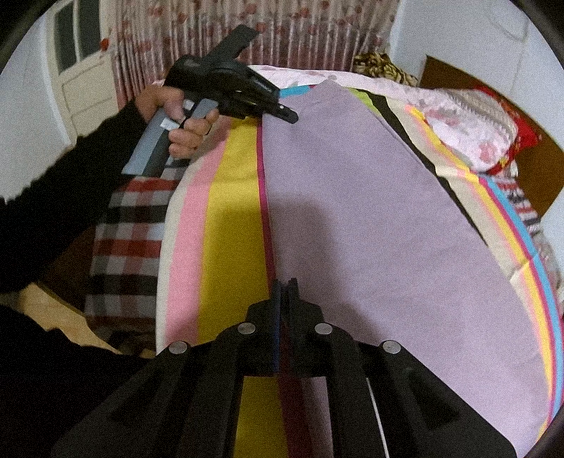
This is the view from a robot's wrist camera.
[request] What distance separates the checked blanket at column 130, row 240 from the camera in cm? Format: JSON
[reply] {"result_cm": 36.0}
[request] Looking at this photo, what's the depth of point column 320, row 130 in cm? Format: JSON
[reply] {"result_cm": 22.8}
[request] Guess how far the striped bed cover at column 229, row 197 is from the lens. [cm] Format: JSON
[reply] {"result_cm": 18.5}
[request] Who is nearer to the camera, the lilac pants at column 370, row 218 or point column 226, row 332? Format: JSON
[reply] {"result": "point column 226, row 332"}
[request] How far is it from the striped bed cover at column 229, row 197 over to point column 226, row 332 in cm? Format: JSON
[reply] {"result_cm": 13.3}
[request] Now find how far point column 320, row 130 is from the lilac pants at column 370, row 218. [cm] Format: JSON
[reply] {"result_cm": 12.7}
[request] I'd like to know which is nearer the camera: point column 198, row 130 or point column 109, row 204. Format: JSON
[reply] {"result": "point column 198, row 130"}
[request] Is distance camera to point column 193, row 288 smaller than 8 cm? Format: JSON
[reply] {"result": false}
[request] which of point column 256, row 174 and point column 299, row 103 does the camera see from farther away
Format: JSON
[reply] {"result": "point column 299, row 103"}
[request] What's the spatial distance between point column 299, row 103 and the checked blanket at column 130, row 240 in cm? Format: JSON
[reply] {"result_cm": 39.6}
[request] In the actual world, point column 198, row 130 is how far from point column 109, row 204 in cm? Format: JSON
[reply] {"result_cm": 35.7}
